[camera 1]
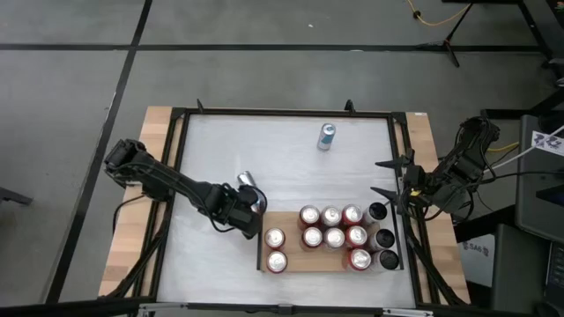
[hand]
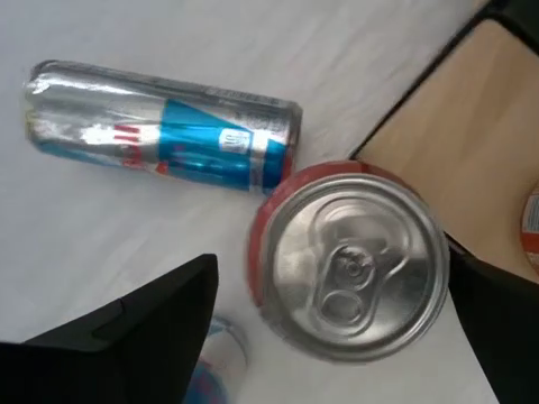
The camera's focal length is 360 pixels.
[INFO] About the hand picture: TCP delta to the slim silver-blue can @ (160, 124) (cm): left: 7.8, up: 3.2, forward: 8.4
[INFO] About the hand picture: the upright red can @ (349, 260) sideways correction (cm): right: 0.5
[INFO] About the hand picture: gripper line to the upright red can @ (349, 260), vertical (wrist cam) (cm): up: 0.5
